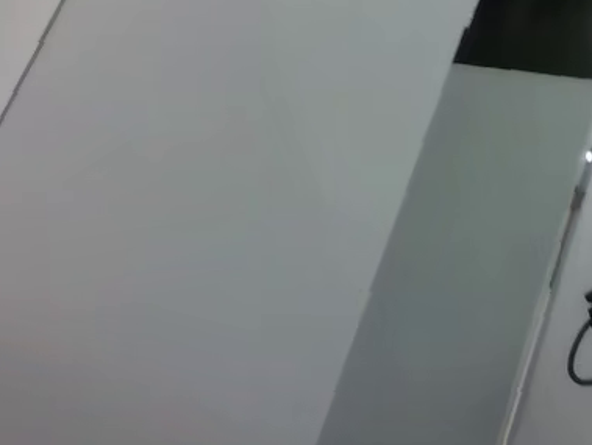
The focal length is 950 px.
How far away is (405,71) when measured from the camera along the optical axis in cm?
96.2

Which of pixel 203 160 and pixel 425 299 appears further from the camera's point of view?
pixel 425 299

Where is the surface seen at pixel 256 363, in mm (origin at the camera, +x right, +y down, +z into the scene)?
(-36, 129, 890)

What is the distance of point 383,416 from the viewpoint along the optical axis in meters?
1.431

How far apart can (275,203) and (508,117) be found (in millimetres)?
723

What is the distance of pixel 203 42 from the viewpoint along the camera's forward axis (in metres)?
0.952

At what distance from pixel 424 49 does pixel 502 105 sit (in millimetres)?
607

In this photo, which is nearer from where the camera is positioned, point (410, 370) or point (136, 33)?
point (136, 33)

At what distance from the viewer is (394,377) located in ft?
4.741

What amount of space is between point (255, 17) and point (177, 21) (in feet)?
0.256

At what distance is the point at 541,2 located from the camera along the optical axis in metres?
4.525

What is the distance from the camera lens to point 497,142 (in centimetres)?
151.7

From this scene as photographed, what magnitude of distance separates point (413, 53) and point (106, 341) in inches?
16.26

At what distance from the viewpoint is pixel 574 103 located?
4.891ft

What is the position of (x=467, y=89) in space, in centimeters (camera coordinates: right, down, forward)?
(28.9, -22.3, 157.7)

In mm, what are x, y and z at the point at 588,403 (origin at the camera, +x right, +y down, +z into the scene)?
(417, 259, 1360)

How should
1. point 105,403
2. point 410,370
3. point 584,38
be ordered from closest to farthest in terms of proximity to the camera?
point 105,403 → point 410,370 → point 584,38

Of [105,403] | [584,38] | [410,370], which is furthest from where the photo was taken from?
[584,38]

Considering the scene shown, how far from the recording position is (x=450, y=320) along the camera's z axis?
144.0 centimetres

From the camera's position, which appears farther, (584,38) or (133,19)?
(584,38)

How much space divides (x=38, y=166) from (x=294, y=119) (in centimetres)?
24.6

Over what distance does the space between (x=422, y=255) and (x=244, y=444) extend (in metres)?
0.686

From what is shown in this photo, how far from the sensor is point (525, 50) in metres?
4.992
